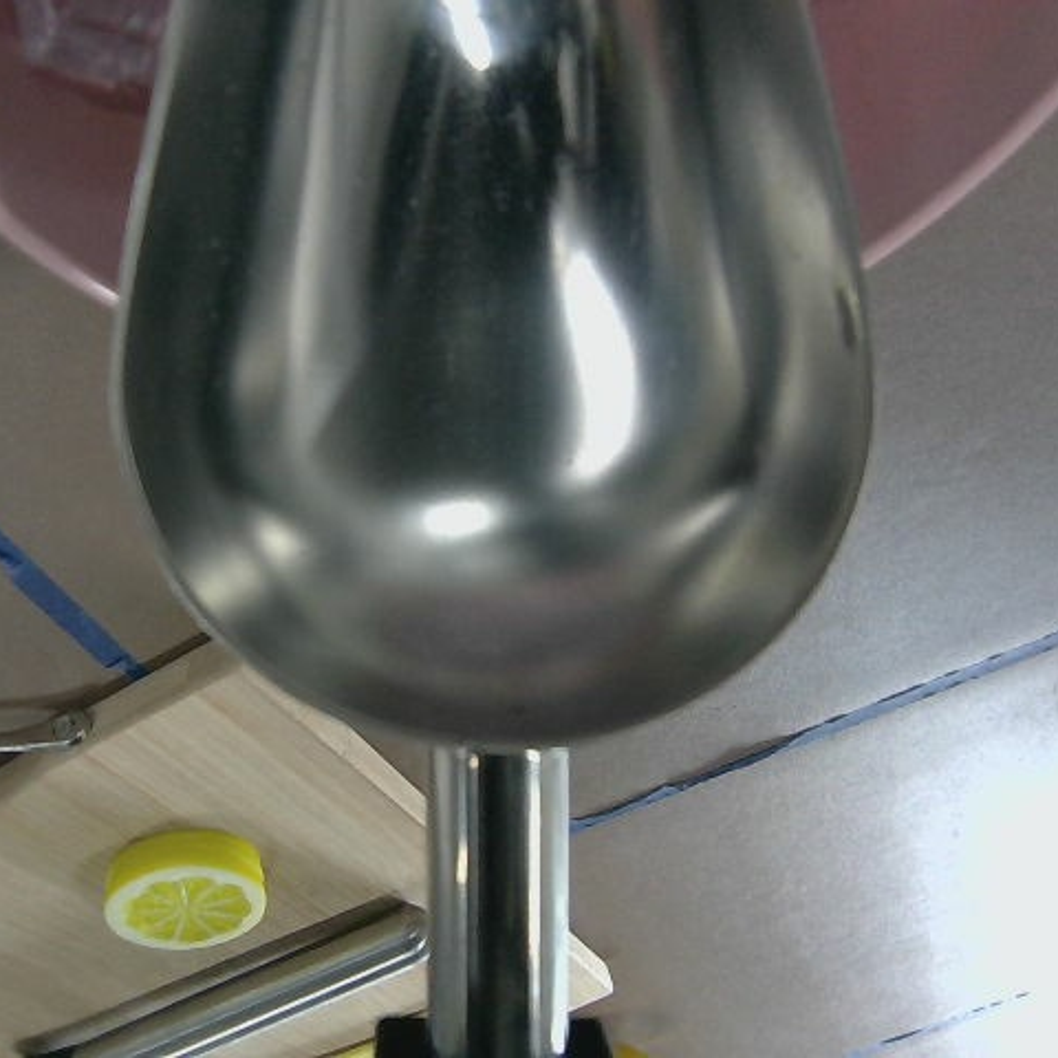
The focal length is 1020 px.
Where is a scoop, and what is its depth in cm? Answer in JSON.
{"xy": [497, 380], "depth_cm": 9.8}
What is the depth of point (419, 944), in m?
0.42
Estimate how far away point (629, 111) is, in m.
0.10
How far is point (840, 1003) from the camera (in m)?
0.63
